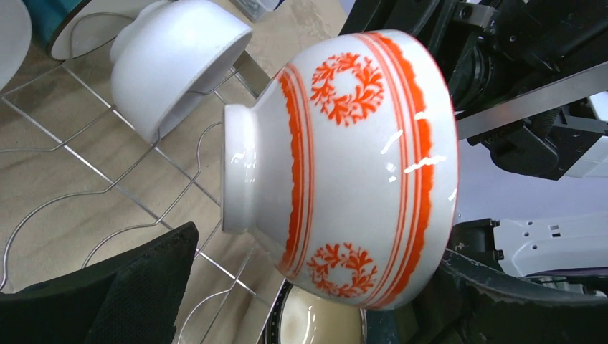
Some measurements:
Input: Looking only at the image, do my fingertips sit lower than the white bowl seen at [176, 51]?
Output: Yes
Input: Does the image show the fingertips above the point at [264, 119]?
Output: No
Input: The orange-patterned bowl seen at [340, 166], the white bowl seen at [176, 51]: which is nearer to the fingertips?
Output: The orange-patterned bowl
